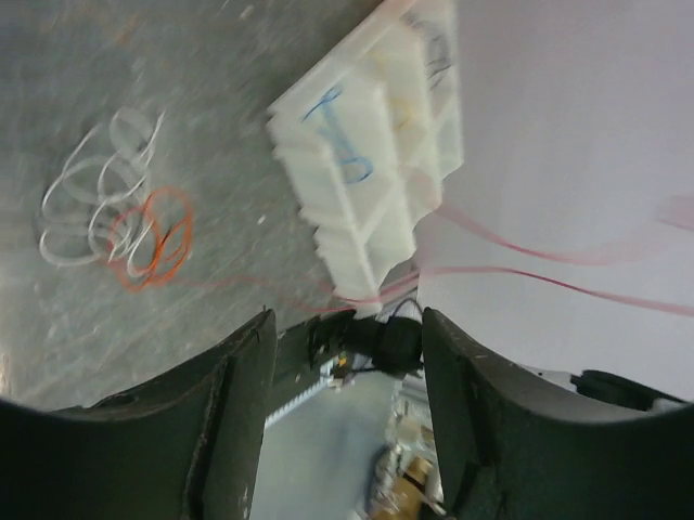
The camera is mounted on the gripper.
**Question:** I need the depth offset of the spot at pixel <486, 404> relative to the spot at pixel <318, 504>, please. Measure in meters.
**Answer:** -0.675 metres

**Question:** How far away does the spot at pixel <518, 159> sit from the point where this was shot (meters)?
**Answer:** 0.805 metres

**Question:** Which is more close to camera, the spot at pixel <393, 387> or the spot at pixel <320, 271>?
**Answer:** The spot at pixel <320, 271>

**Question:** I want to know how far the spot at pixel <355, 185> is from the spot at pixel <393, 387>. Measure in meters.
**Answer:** 0.551 metres

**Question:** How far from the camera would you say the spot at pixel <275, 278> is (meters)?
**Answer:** 0.520 metres

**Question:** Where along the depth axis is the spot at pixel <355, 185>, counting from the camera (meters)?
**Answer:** 0.576 metres

